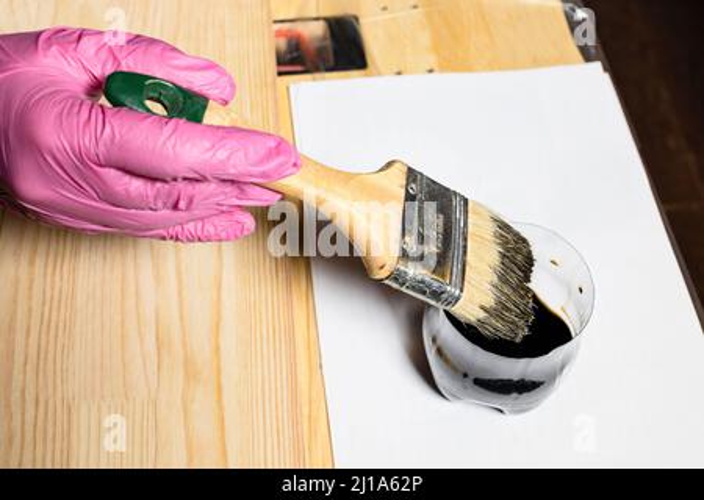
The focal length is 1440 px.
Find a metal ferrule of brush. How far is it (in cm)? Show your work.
Location: (432, 242)
Edge pixels: (431, 178), (432, 303)
Size in the image = sqrt((432 - 431)^2 + (303 - 178)^2) = 125 px
Physical size: about 6.4 cm
Distance = focal length * physical size / size in the image = 1440 * 6.4 / 125 = 73.7 cm
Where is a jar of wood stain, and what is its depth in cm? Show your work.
Location: (528, 357)
Edge pixels: (449, 399), (587, 266)
Size in the image = sqrt((587 - 449)^2 + (399 - 266)^2) = 192 px
Physical size: about 10.4 cm
Distance = focal length * physical size / size in the image = 1440 * 10.4 / 192 = 78.0 cm
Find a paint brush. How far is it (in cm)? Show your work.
Location: (393, 222)
Edge pixels: (118, 72), (531, 300)
Size in the image = sqrt((531 - 118)^2 + (300 - 72)^2) = 472 px
Physical size: about 24.3 cm
Distance = focal length * physical size / size in the image = 1440 * 24.3 / 472 = 74.1 cm
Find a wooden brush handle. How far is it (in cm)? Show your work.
Location: (348, 202)
Edge pixels: (208, 105), (399, 238)
Size in the image = sqrt((399 - 208)^2 + (238 - 105)^2) = 233 px
Physical size: about 11.9 cm
Distance = focal length * physical size / size in the image = 1440 * 11.9 / 233 = 73.5 cm
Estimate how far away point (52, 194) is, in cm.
74.5
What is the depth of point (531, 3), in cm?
100.8
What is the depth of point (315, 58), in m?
0.964
